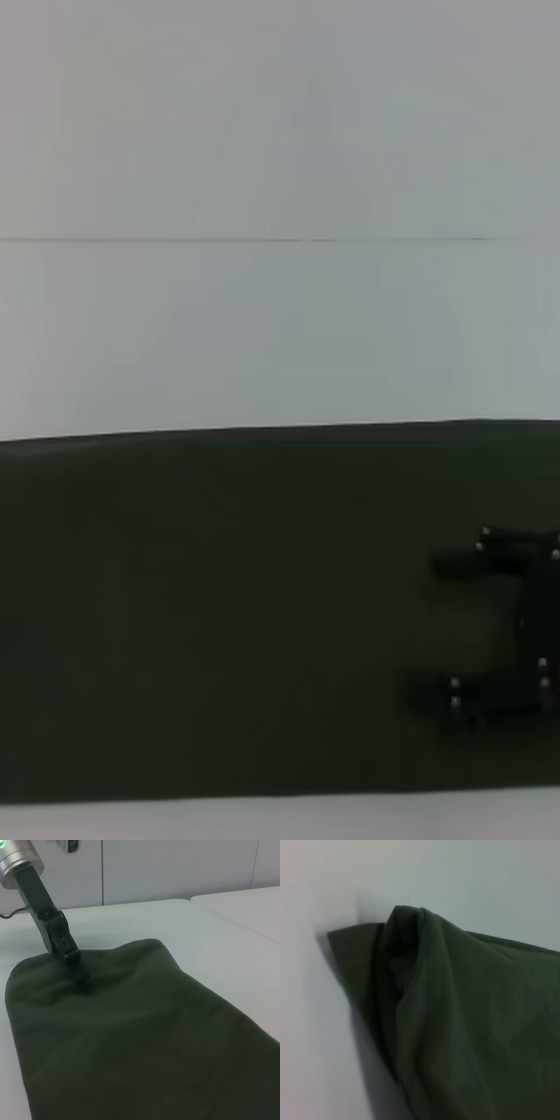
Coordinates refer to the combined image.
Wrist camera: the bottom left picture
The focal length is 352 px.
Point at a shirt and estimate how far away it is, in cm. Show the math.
Position in the image: (140, 1039)
Edge pixels: (11, 1029), (261, 1029)
Span in the image = 261 − 11 = 250 px
True span ≈ 25.8 cm
Distance = focal length × true span / span in the image = 352 × 25.8 / 250 = 36.3 cm
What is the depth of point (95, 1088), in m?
0.293
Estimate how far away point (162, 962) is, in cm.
50.3
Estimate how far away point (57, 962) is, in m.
0.509
